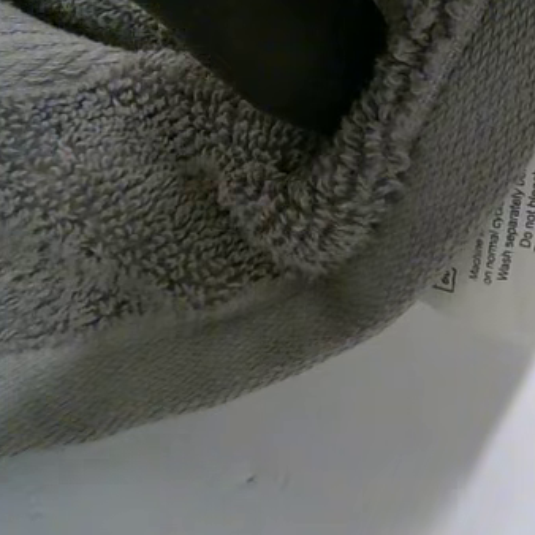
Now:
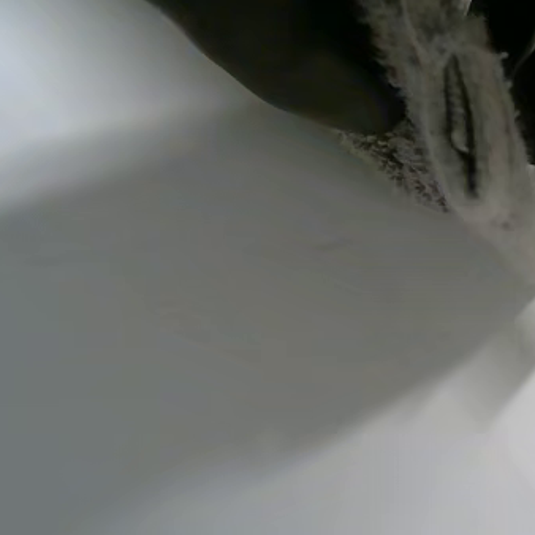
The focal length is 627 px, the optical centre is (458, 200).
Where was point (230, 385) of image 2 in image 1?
out of view
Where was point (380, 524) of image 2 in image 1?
out of view
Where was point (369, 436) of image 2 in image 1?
out of view
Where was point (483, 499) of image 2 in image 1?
out of view
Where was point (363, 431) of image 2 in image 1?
out of view
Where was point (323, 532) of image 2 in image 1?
out of view
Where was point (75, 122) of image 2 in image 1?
out of view
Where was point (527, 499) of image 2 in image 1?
out of view
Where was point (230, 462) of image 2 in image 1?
out of view
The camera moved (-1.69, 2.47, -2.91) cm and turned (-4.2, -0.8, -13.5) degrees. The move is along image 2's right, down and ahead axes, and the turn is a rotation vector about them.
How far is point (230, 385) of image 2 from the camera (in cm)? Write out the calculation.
Same point in image 1: out of view, so can't triangulate
Depth by eye: about 13.0 cm
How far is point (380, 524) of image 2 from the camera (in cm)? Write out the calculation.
Same point in image 1: out of view, so can't triangulate
Depth by eye: about 13.4 cm
